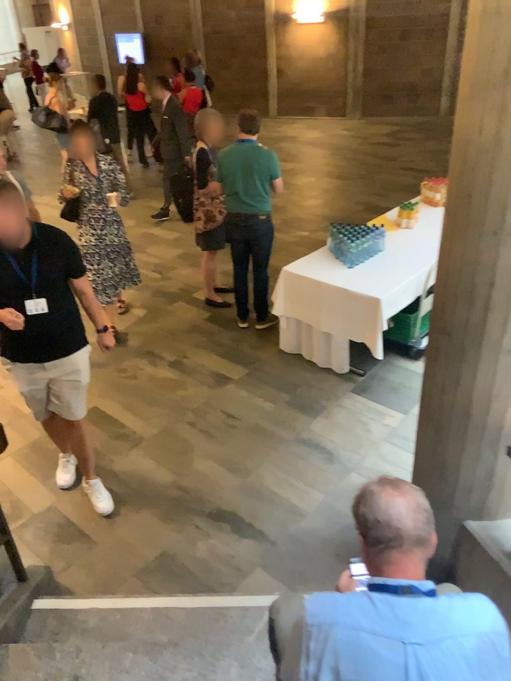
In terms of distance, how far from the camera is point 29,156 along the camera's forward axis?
4.22m

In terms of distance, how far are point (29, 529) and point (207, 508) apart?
982 mm

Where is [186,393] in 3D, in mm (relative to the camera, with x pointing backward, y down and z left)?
(-4160, 446, 501)

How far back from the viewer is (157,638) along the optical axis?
2.32 metres

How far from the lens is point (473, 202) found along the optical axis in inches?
71.8

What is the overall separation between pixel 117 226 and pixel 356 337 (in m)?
2.25

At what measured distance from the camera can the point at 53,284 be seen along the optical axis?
2770 mm

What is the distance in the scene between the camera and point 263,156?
4273mm

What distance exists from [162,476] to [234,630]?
1242 millimetres

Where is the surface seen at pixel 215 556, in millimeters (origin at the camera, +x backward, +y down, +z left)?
(-2928, 1155, 201)

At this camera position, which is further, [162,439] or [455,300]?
[162,439]

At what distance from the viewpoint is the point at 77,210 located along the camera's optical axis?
4.68 m

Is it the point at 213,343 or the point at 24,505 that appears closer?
the point at 24,505

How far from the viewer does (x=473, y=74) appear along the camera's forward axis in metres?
1.70

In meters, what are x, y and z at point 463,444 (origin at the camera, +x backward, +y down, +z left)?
(-2.25, 0.44, -0.83)

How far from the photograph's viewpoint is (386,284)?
394 cm

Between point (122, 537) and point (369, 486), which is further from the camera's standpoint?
point (122, 537)

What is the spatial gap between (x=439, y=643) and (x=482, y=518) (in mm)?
1307

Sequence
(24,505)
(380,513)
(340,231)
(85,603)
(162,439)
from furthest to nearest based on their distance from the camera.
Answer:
(340,231), (162,439), (24,505), (85,603), (380,513)

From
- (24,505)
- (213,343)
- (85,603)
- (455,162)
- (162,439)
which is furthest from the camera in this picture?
(213,343)

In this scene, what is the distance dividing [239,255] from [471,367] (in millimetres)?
2901

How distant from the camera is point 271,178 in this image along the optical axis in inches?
171

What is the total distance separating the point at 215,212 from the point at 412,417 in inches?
89.3
